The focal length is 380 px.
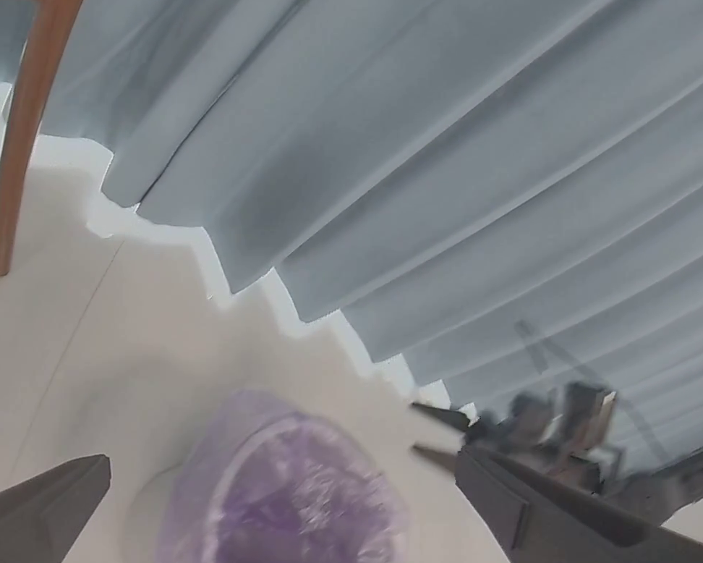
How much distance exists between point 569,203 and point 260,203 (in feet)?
1.733

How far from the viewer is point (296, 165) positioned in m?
0.529

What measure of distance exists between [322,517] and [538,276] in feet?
1.778

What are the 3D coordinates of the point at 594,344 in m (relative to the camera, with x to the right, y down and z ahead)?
(0.606, 0.153, 0.861)

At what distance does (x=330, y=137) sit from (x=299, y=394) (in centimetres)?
45.5

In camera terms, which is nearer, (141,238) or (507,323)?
(141,238)

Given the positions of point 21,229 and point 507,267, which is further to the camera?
point 507,267

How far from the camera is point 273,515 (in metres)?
0.356

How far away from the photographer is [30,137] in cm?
21.6

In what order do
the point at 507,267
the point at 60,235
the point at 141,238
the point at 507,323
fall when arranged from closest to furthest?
the point at 60,235 < the point at 141,238 < the point at 507,267 < the point at 507,323

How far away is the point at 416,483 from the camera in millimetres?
827

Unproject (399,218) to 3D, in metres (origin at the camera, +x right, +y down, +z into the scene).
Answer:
(0.079, -0.101, 0.608)

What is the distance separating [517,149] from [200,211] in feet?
1.652

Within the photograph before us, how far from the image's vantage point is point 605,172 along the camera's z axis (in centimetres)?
57.7

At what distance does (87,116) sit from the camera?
1.487 feet

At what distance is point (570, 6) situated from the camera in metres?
0.337

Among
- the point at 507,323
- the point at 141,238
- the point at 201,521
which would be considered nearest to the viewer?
the point at 201,521

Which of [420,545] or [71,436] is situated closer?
[71,436]

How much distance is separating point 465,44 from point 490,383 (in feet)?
2.798

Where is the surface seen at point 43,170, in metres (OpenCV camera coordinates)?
(-0.473, -0.176, 0.442)

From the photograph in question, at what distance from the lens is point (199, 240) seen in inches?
25.69

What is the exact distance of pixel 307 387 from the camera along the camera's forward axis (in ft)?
2.316

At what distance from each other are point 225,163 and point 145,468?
1.418ft
